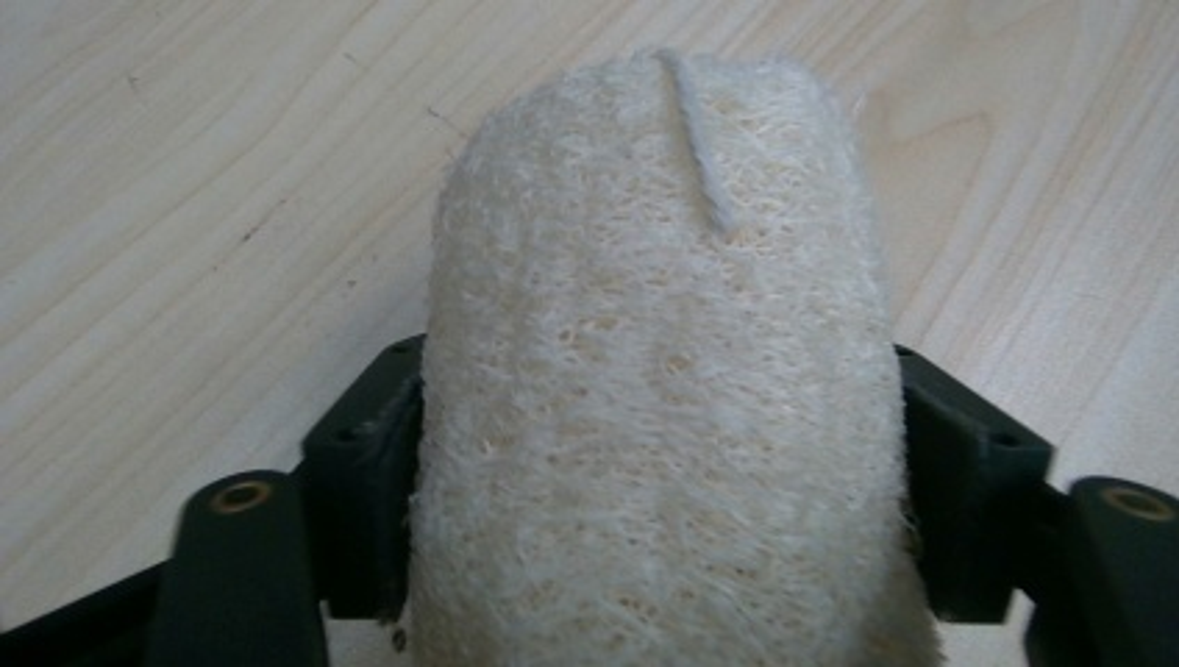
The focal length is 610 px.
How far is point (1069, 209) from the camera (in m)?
0.128
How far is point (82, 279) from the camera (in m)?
0.131
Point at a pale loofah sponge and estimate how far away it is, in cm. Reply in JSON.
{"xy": [660, 523], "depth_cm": 5.0}
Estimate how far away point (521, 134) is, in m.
0.063
